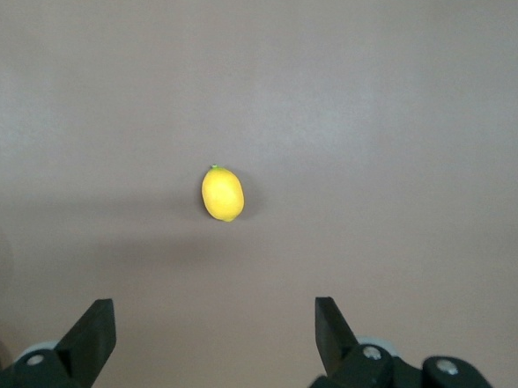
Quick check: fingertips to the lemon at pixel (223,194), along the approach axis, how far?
36.2 cm
